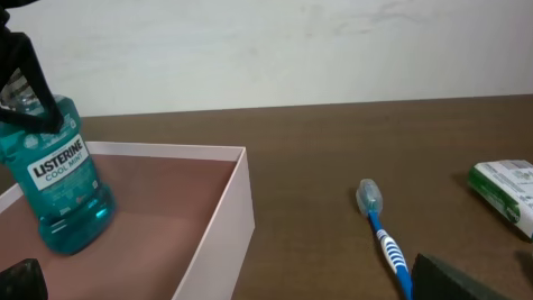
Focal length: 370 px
Q1. Explaining to a person looking back at the camera: is the mouthwash bottle at column 46, row 157 on their right or left relative to the toothbrush at column 368, row 191? Answer in JSON.
A1. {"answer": "right"}

Q2. If you packed items into a bag while scanning the picture left to right, would the toothbrush at column 368, row 191 go in after the mouthwash bottle at column 46, row 157? Answer in JSON.
A2. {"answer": "yes"}

Q3. With sorted(objs, key=lambda o: o.x), would the box at column 532, row 200 appear after or before a detection at the image's centre column? Answer in JSON.
A3. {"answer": "after"}

